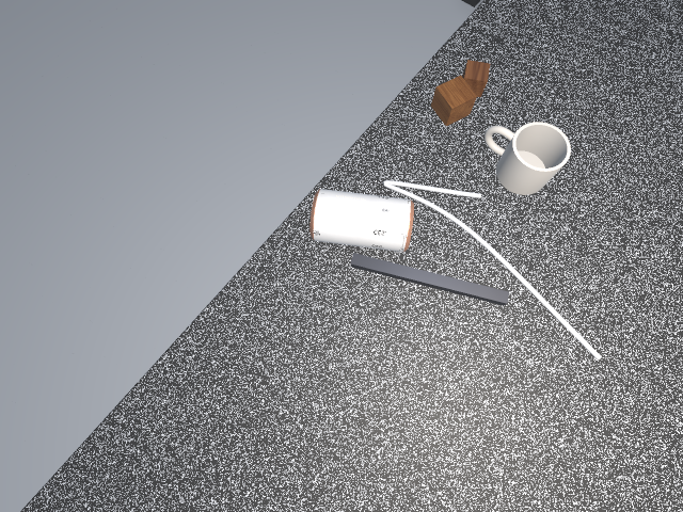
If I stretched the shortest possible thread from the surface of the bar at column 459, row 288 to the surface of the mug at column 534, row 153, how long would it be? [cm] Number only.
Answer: 14
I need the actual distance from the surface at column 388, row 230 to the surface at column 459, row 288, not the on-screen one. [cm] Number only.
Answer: 12
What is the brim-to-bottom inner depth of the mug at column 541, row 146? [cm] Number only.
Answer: 6
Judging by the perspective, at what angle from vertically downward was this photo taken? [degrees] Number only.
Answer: 18
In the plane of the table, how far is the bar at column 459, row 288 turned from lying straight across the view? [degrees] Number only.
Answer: 15
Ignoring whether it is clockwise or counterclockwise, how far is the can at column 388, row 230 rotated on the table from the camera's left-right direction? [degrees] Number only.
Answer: 8
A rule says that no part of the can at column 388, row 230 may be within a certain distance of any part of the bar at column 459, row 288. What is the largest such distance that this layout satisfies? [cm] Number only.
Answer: 1
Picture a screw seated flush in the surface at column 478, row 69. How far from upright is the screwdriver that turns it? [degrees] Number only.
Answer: 0
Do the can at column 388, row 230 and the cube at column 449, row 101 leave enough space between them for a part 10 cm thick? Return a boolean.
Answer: true
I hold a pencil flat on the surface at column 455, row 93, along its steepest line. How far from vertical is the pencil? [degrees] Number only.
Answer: 90
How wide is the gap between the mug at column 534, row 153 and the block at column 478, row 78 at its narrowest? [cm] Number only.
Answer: 8
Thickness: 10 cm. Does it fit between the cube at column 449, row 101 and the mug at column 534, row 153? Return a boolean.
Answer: false
